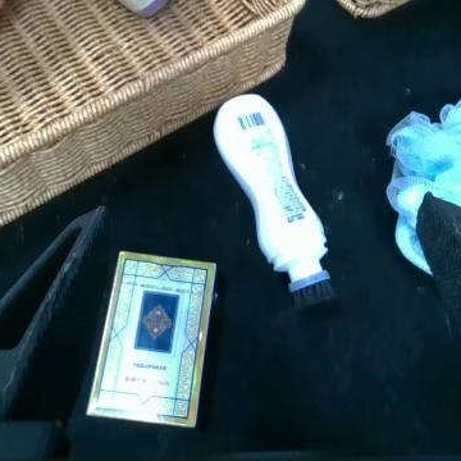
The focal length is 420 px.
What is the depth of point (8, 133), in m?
0.286
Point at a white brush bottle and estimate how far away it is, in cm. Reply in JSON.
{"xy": [249, 132], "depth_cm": 27.6}
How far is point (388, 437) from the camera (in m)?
0.252
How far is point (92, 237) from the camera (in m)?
0.104
